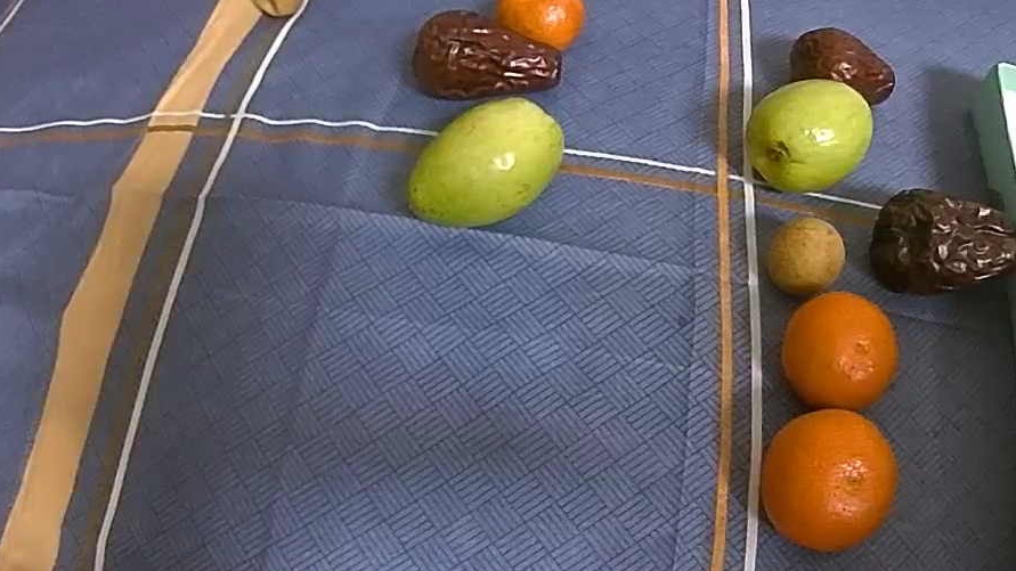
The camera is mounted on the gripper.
### If the green fruit at column 496, row 154 and the small yellow fruit at column 806, row 257 were packed in a box in reverse order from how the photo shows them, which side would the green fruit at column 496, row 154 be on, left or right?
Right.

### Placing cropped thumbnails of the green fruit at column 496, row 154 and the small yellow fruit at column 806, row 257 side by side in their original left-to-right order, which would be at the left end, the green fruit at column 496, row 154 or the small yellow fruit at column 806, row 257?
The green fruit.

